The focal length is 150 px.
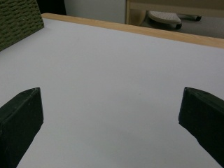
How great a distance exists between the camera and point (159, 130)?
22.7 centimetres

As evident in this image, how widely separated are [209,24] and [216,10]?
0.697 metres

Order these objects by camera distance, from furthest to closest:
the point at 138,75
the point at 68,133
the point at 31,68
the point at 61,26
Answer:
the point at 61,26 → the point at 31,68 → the point at 138,75 → the point at 68,133

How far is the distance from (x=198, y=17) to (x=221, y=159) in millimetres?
2176

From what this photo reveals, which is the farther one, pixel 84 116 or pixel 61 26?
pixel 61 26

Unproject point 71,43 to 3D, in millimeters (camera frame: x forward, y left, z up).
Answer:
(425, 118, 117)

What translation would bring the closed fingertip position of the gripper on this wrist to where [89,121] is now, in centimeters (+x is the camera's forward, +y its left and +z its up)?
(12.6, 3.3, -5.1)

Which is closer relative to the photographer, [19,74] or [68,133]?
[68,133]

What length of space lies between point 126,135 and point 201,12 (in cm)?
135.1

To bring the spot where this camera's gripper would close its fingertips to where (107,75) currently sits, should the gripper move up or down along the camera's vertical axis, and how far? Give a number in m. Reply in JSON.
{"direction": "up", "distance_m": 0.027}

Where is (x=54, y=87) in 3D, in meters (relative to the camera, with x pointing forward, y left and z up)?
(0.296, 0.115, -0.006)

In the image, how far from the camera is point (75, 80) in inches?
12.25

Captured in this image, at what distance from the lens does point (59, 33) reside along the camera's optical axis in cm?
47.7

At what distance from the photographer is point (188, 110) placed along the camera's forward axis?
9.1cm

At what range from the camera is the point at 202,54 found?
0.362m

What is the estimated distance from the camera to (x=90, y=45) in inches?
16.16

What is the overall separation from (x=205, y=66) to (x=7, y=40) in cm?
50.6

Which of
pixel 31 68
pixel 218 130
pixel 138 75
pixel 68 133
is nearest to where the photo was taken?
pixel 218 130

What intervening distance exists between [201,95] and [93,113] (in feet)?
0.616

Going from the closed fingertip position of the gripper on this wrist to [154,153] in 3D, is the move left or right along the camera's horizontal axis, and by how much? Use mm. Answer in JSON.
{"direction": "right", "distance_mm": 57}

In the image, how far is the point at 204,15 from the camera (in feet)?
4.039

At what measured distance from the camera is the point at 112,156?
200mm

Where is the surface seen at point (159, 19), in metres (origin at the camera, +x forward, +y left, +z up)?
(1.737, -0.517, 0.717)

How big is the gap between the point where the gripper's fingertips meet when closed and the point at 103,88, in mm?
180

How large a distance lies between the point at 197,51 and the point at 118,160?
31.2cm

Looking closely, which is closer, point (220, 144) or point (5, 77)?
point (220, 144)

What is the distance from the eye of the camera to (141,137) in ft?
0.720
